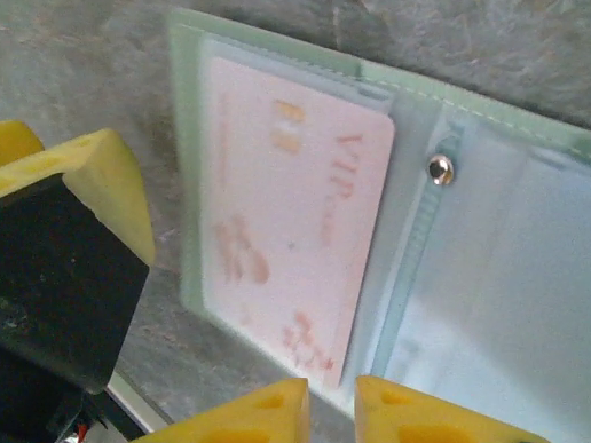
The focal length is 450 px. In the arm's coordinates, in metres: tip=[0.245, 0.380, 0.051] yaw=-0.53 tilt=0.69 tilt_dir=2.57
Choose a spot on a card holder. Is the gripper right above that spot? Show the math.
Card holder: pixel (192, 163)
Where the gripper would land: (408, 324)
Gap right in the picture: about -0.082 m
Gap up in the picture: about 0.029 m
Picture right, in the arm's axes = (cos(yaw), sin(yaw)) = (cos(-0.53), sin(-0.53)) = (0.863, -0.506)
Picture up, in the arm's axes = (-sin(yaw), cos(yaw)) = (0.506, 0.863)
Move = gap right * picture right + gap up * picture up = -0.082 * (0.863, -0.506) + 0.029 * (0.506, 0.863) = (-0.056, 0.067) m
New position = tip + move = (0.245, 0.380) + (-0.056, 0.067) = (0.189, 0.447) m
Distance to move = sqrt((-0.056)^2 + 0.067^2) = 0.087 m
Lined up (within 0.02 m)? 0.087 >= 0.02, so no
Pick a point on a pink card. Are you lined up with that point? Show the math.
Pink card: pixel (291, 220)
Where the gripper would land: (408, 324)
Gap right in the picture: about -0.039 m
Gap up in the picture: about 0.019 m
Picture right, in the arm's axes = (cos(yaw), sin(yaw)) = (cos(-0.53), sin(-0.53)) = (0.863, -0.506)
Picture up, in the arm's axes = (-sin(yaw), cos(yaw)) = (0.506, 0.863)
Move = gap right * picture right + gap up * picture up = -0.039 * (0.863, -0.506) + 0.019 * (0.506, 0.863) = (-0.024, 0.036) m
New position = tip + move = (0.245, 0.380) + (-0.024, 0.036) = (0.221, 0.416) m
Distance to move = sqrt((-0.024)^2 + 0.036^2) = 0.043 m
Lined up (within 0.02 m)? 0.043 >= 0.02, so no
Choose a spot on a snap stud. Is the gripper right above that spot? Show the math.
Snap stud: pixel (439, 167)
Where the gripper would land: (408, 324)
Gap right in the picture: about 0.004 m
Gap up in the picture: about 0.043 m
Picture right, in the arm's axes = (cos(yaw), sin(yaw)) = (cos(-0.53), sin(-0.53)) = (0.863, -0.506)
Picture up, in the arm's axes = (-sin(yaw), cos(yaw)) = (0.506, 0.863)
Move = gap right * picture right + gap up * picture up = 0.004 * (0.863, -0.506) + 0.043 * (0.506, 0.863) = (0.025, 0.035) m
New position = tip + move = (0.245, 0.380) + (0.025, 0.035) = (0.270, 0.415) m
Distance to move = sqrt(0.025^2 + 0.035^2) = 0.043 m
Lined up (within 0.02 m)? 0.043 >= 0.02, so no
